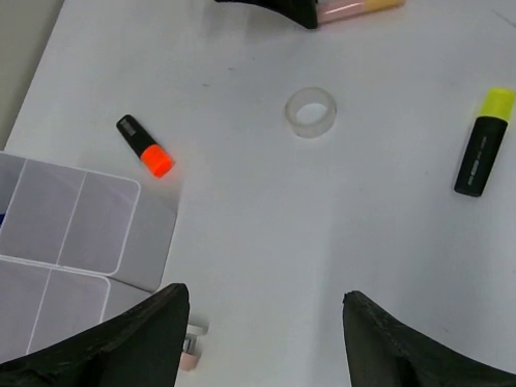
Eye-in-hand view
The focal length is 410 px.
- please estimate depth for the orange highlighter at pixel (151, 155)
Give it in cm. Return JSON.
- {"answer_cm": 46.2}
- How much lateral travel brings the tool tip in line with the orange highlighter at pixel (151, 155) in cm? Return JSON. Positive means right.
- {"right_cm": -14.2}
